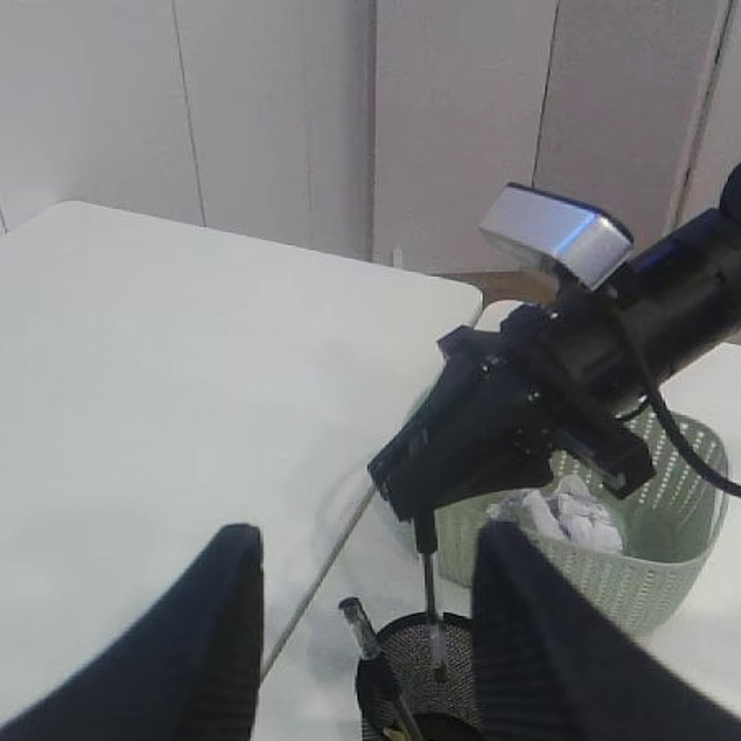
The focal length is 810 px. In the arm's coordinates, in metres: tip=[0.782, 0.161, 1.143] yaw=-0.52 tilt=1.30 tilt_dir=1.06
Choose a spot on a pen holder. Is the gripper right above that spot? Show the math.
Pen holder: at (443, 707)
Spot straight below the gripper: below the image
Gap right in the image ~ 0.039 m
Gap up in the image ~ 0.188 m
Image right, in the arm's axes = (cos(yaw), sin(yaw)) = (cos(-0.52), sin(-0.52)) = (0.868, -0.497)
Image up, in the arm's axes = (-sin(yaw), cos(yaw)) = (0.497, 0.868)
Move = gap right * image right + gap up * image up = 0.039 * (0.868, -0.497) + 0.188 * (0.497, 0.868) = (0.127, 0.144) m
New position = tip + move = (0.782, 0.161) + (0.127, 0.144) = (0.909, 0.305) m
Distance to move = sqrt(0.127**2 + 0.144**2) = 0.192 m
Lined up (within 0.02 m)? 0.192 >= 0.02, so no
